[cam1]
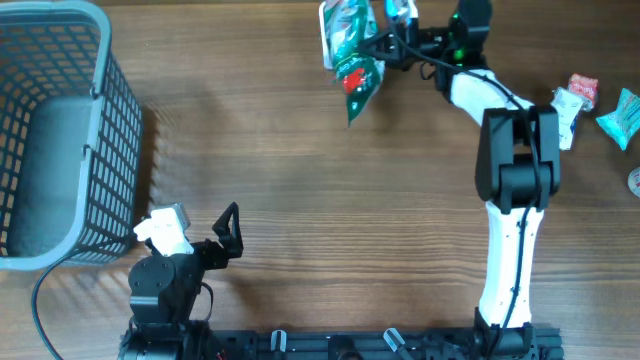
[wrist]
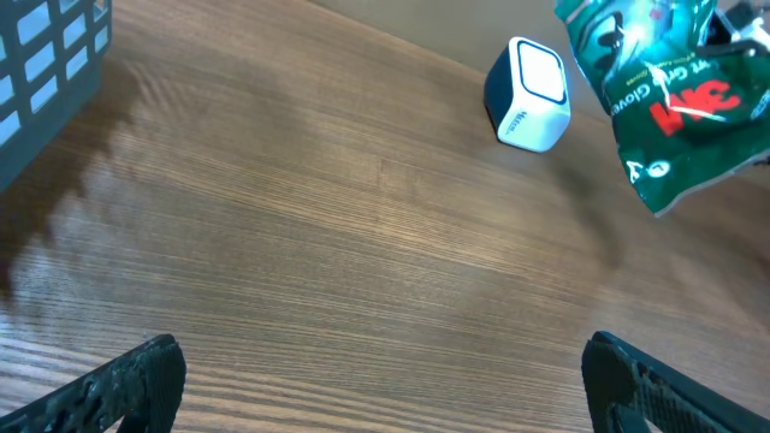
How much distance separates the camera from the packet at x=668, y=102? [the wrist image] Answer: Approximately 32.3 cm.
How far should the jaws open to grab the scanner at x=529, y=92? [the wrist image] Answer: About 10.2 cm.
